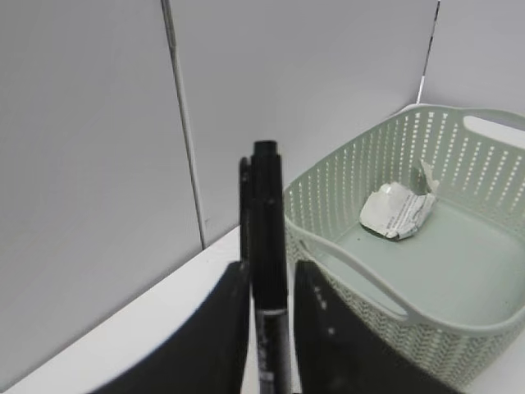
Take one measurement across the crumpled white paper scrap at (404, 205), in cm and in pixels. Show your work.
Physical span ≈ 4.6 cm
Opposite edges: (387, 184), (420, 226)
Span in pixels = sqrt((420 - 387)^2 + (226 - 184)^2) = 53 px
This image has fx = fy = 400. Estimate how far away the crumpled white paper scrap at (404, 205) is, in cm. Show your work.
Depth = focal length * physical span / span in pixels = 400 * 4.6 / 53 = 34.7 cm
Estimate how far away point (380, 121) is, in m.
0.512
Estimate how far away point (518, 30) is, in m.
0.452
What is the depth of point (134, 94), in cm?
24.2
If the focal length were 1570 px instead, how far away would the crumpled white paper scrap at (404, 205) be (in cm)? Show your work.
Depth = focal length * physical span / span in pixels = 1570 * 4.6 / 53 = 136.3 cm
